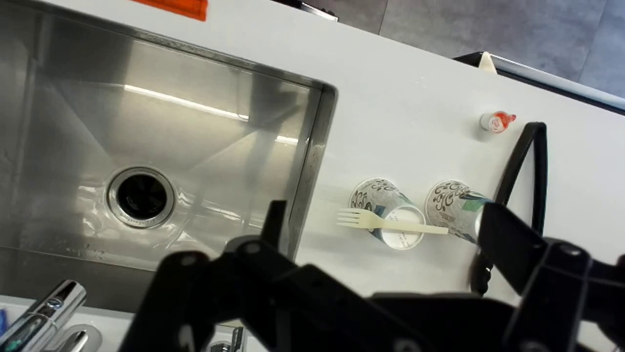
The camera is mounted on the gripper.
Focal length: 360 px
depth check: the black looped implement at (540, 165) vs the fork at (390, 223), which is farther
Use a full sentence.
Of the black looped implement at (540, 165) and the fork at (390, 223), the camera is farther from the black looped implement.
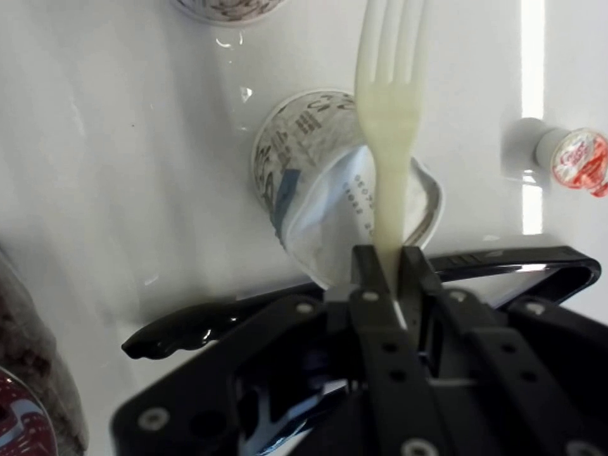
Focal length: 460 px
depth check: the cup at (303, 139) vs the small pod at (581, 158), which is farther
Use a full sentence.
Of the cup at (303, 139) and the small pod at (581, 158), the camera is farther from the small pod.
